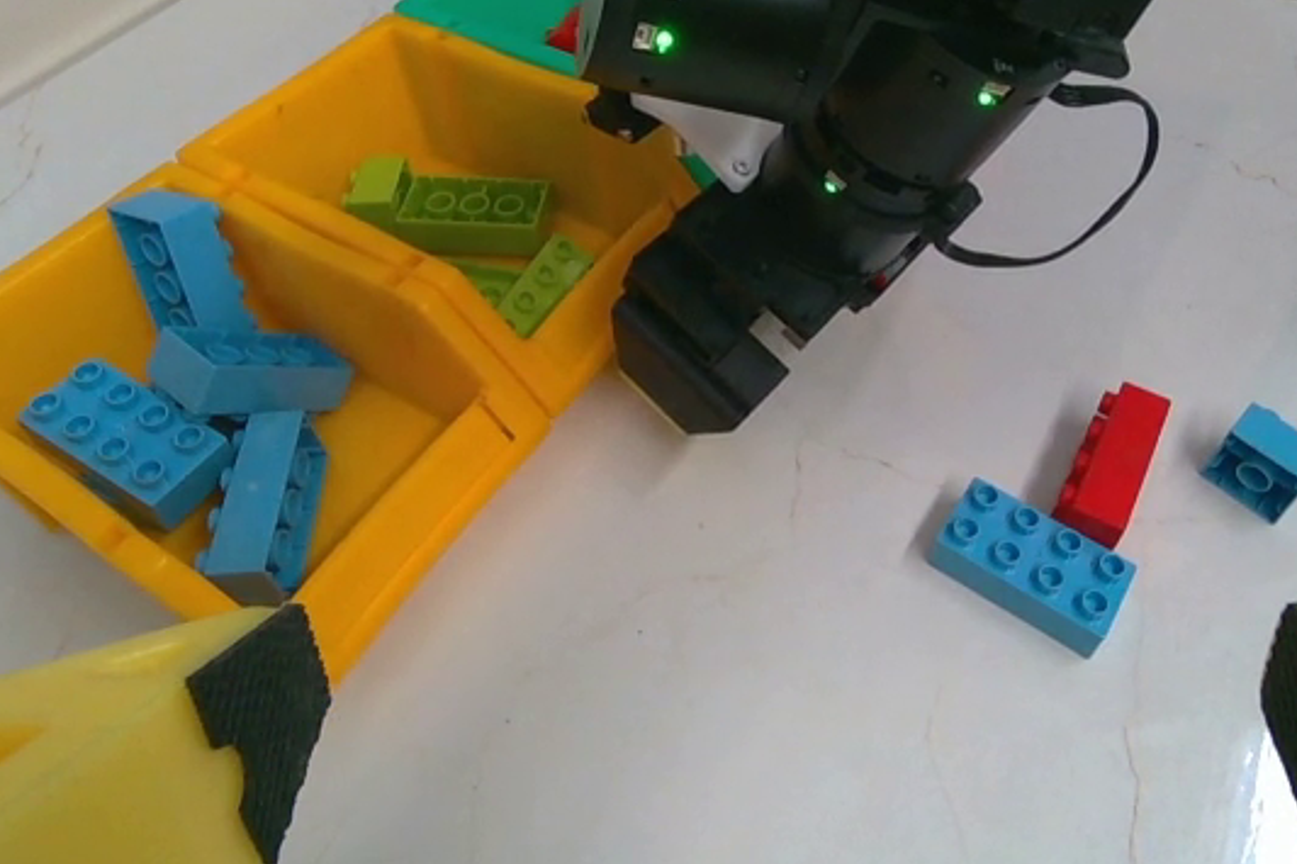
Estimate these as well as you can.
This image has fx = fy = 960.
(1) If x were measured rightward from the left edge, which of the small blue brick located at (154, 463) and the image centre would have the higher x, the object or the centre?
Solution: the centre
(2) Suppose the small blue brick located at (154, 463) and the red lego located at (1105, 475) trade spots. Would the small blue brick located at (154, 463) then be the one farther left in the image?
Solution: no
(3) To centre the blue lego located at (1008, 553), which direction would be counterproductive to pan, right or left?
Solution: left
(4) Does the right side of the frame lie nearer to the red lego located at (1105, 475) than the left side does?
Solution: yes
